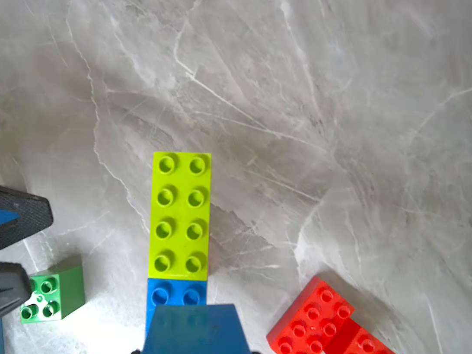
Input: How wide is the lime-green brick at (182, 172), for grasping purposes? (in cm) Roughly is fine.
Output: ~3 cm.
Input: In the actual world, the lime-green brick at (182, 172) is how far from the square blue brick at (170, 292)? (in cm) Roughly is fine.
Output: ~6 cm.
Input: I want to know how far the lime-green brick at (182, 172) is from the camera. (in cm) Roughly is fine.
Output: ~16 cm.
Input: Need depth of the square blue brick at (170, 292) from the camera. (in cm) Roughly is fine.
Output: ~15 cm.
